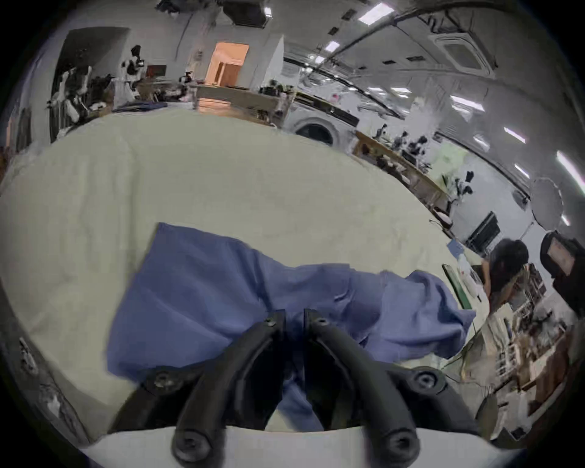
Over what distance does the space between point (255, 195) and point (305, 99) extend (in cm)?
124.6

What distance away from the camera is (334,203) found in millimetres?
369

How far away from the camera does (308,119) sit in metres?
1.18

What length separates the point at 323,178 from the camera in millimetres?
454

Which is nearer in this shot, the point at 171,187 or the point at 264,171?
the point at 171,187

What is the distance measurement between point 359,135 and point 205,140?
1344 mm

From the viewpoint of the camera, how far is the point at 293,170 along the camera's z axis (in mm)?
420

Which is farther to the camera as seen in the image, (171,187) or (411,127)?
(411,127)

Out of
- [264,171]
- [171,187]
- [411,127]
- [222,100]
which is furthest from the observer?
[411,127]

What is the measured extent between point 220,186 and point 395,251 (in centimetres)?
36.0

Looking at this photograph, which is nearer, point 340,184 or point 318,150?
point 340,184

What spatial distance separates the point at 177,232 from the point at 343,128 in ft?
4.86

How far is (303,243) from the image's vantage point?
9.50 inches

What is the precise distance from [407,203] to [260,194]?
2.295 ft

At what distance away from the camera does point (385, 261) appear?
28.8 centimetres

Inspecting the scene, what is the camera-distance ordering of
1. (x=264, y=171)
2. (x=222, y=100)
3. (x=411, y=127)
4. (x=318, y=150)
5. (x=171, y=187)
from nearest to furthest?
(x=171, y=187), (x=264, y=171), (x=318, y=150), (x=222, y=100), (x=411, y=127)

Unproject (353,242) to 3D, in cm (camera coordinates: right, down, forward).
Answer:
(10.6, 1.4, 29.0)

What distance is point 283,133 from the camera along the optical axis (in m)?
0.75

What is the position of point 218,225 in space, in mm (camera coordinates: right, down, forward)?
(-94, -11, 207)

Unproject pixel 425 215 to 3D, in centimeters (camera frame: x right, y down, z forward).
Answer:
(66.6, -9.5, 70.7)

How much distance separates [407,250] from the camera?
354 millimetres

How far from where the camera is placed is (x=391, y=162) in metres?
4.06

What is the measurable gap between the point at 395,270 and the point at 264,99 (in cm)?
147.9
